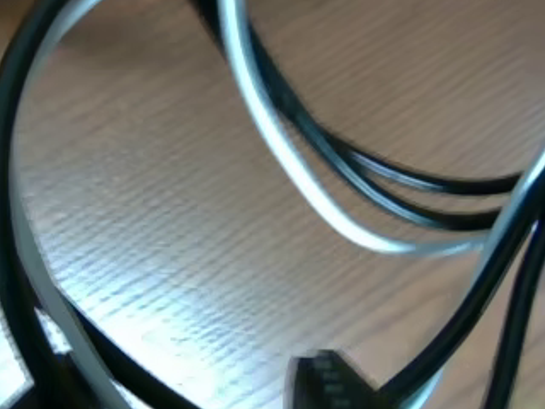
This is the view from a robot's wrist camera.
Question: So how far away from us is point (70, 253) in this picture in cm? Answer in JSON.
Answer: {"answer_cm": 18.6}

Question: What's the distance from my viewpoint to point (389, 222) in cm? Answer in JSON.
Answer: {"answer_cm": 25.6}

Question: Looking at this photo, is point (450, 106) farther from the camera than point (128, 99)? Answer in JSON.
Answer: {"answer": true}

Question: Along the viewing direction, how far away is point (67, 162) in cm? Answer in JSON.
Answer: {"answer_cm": 17.9}

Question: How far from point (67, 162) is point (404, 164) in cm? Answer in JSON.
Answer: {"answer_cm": 14.6}

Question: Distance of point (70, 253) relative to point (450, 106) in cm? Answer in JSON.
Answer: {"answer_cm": 17.7}

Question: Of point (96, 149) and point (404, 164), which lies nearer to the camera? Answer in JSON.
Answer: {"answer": "point (96, 149)"}

